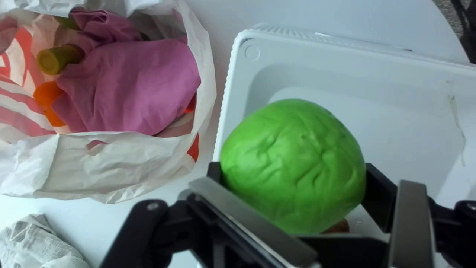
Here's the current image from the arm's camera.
<question>In this image, is the yellow container narrower than 9 centimeters? (yes/no)</question>
<answer>yes</answer>
<question>Out of the pink cloth and the ball, which one is the farther away?</question>
<answer>That's the pink cloth.</answer>
<question>Distance of the yellow container from the lens? Report lengths in centimeters.</question>
<answer>41.6 centimeters from the camera.</answer>
<question>Between the ball at column 293, row 160 and the yellow container at column 55, row 61, what's the distance? Report lengths in centimeters.</question>
<answer>Somewhere around 44.1 centimeters.</answer>
